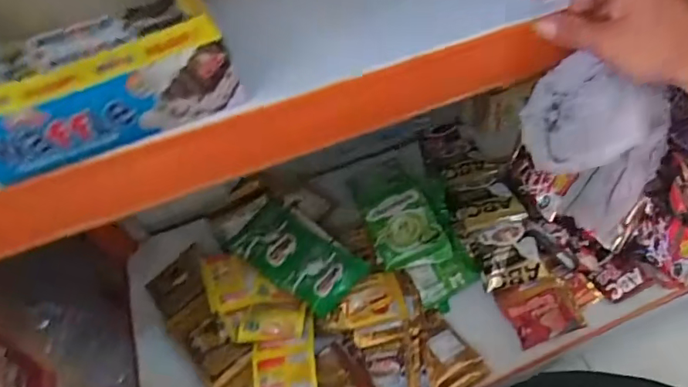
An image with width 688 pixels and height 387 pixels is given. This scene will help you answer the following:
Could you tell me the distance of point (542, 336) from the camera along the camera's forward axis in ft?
1.987

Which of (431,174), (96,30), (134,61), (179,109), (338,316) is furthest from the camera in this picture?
(431,174)

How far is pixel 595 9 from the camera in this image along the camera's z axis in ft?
1.210

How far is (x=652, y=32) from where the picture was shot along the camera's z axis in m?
0.327

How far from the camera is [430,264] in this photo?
69.1cm

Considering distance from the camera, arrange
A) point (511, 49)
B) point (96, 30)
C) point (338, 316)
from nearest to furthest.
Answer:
point (511, 49), point (96, 30), point (338, 316)

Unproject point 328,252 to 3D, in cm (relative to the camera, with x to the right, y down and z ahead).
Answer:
(-1.9, 8.2, 70.6)

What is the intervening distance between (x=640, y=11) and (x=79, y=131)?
364mm

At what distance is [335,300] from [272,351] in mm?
102

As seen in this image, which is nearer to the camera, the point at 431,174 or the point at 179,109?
the point at 179,109

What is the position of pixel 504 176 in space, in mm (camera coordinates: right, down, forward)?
(243, -25, 753)

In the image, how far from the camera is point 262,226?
0.740m

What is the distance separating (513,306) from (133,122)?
50.2 cm

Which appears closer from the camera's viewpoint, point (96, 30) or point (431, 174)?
point (96, 30)

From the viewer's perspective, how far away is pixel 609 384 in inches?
21.81

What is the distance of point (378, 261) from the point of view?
0.710 meters

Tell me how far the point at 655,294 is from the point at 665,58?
42.4cm

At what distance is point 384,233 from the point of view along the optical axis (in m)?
0.709

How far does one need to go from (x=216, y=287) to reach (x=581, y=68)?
20.03 inches

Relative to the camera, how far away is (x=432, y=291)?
2.222 ft

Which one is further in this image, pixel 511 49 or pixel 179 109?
pixel 511 49

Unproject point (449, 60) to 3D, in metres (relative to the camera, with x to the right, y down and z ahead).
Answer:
(0.080, -0.099, 0.384)

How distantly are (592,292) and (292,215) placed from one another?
0.429 m
